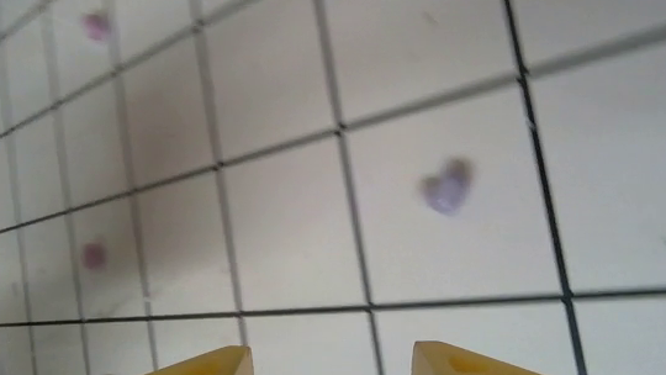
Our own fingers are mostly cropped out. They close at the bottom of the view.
Question: Check: the loose lavender earbud @ 449,186 lies to the left of the end effector? Answer yes or no.
Answer: no

Question: how much further does the gripper need to advance to be level with the loose lavender earbud @ 449,186
Answer: Around 14.8 cm forward.

